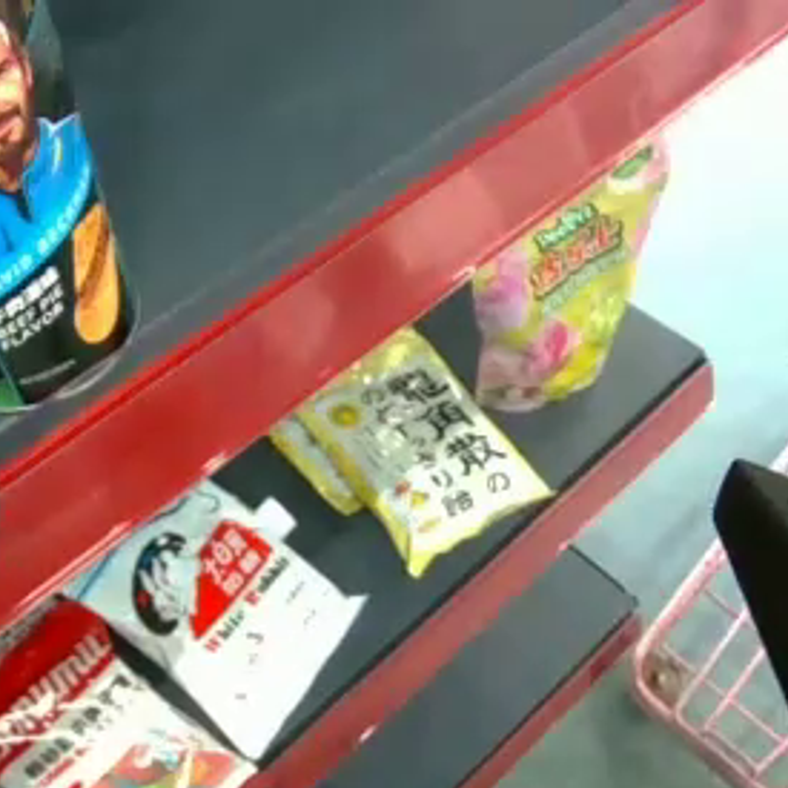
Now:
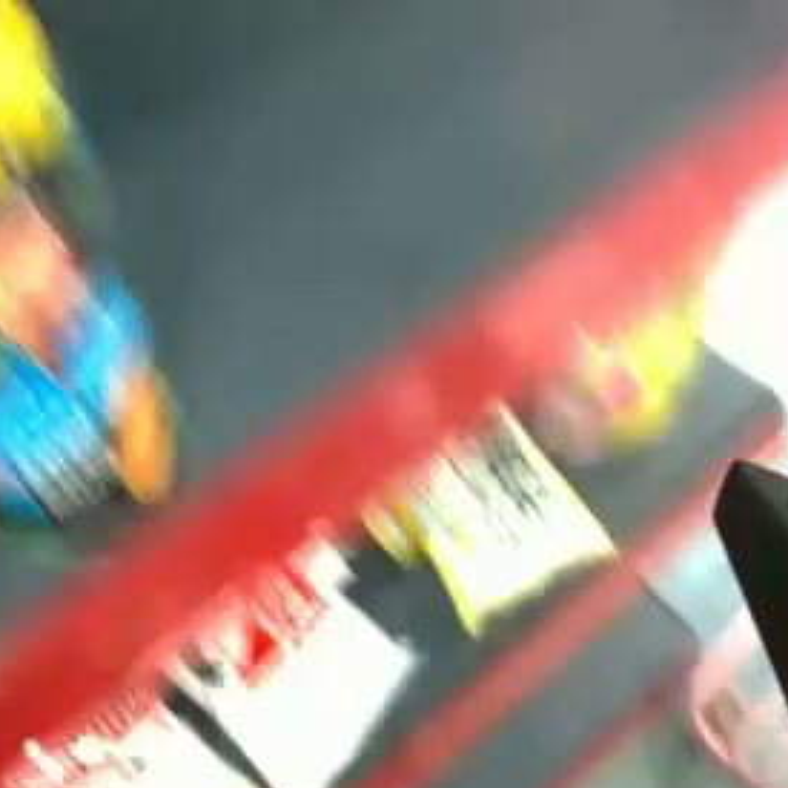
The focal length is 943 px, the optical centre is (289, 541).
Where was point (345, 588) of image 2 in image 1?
[292, 542]
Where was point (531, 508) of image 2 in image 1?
[477, 469]
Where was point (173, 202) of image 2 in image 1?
[115, 112]
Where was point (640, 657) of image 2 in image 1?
[581, 620]
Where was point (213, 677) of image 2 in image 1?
[164, 629]
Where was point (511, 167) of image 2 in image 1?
[439, 76]
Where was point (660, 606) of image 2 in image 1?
[599, 570]
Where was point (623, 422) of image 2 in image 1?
[551, 370]
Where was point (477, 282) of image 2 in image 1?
[409, 176]
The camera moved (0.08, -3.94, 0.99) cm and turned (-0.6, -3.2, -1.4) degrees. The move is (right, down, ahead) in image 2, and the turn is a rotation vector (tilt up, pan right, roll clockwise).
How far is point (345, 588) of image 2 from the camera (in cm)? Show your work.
Same point in image 1: (292, 542)
Lens distortion: small
Without the rotation = (292, 542) rotated by (0.6, 3.2, 1.4) degrees = (345, 533)
Parallax in y = 533 − 588 = -55 px
Pixels from centre = 533 − 541 = -8 px
Depth = (focal length × move down − pixels from centre × move ahead) ÷ parallax = (943 × (-3.94) − (-8) × 0.99) ÷ (-55) = (-3715.42 − (-7.92)) ÷ (-55) = -3707.5 ÷ (-55) = 67.4 cm
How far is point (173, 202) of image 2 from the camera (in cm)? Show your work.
Same point in image 1: (115, 112)
Lens distortion: small
Without the rotation = (115, 112) rotated by (0.6, 3.2, 1.4) degrees = (179, 100)
Parallax in y = 100 − 202 = -102 px
Pixels from centre = 100 − 541 = -441 px
Depth = (focal length × move down − pixels from centre × move ahead) ÷ parallax = (943 × (-3.94) − (-441) × 0.99) ÷ (-102) = (-3715.42 − (-436.59)) ÷ (-102) = -3278.83 ÷ (-102) = 32.1 cm
